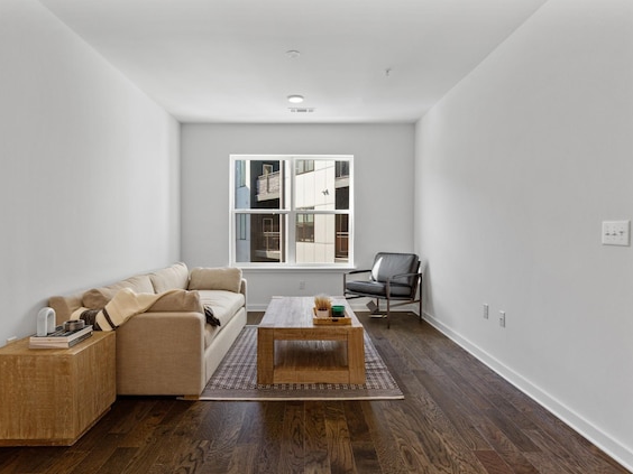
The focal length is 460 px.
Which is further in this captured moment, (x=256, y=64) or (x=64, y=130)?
(x=256, y=64)

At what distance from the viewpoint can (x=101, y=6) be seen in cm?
290

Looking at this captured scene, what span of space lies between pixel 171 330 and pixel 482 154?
2.91m

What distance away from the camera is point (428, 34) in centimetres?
343

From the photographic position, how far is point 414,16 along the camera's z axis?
3138mm

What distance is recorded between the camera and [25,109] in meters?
2.72

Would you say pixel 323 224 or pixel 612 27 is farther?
pixel 323 224

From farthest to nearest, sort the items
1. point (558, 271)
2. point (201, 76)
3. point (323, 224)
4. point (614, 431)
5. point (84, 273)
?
point (323, 224) → point (201, 76) → point (84, 273) → point (558, 271) → point (614, 431)

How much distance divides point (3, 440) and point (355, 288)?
12.9 ft

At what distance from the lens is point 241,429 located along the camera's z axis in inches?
100

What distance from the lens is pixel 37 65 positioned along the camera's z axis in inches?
112

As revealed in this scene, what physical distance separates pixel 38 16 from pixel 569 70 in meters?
3.25

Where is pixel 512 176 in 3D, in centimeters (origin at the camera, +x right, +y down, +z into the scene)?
(145, -45, 347)

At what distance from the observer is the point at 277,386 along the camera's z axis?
3.22m

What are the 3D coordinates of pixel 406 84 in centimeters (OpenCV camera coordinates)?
(89, -150, 457)

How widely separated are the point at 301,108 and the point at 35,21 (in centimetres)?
300

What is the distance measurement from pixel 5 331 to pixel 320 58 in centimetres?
301

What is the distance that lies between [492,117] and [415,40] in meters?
0.89

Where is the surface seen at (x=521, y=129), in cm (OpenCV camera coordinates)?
(145, -76, 332)

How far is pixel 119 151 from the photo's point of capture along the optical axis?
163 inches

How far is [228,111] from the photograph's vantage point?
18.0 feet

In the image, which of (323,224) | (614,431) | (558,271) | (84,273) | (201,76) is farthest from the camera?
(323,224)

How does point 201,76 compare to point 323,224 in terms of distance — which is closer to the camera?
point 201,76
